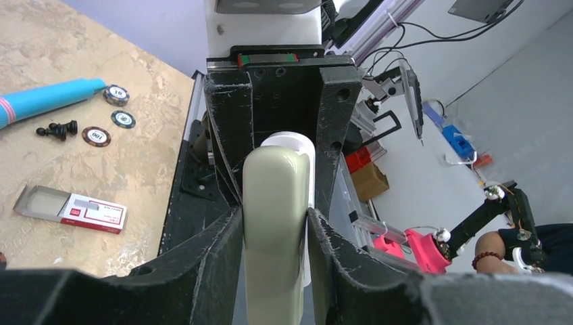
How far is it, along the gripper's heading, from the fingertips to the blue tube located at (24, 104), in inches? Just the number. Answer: 9.1
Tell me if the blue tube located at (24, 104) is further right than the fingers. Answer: No
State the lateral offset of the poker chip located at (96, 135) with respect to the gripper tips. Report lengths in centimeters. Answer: 30.2 left
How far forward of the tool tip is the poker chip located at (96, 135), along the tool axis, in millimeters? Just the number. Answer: 260
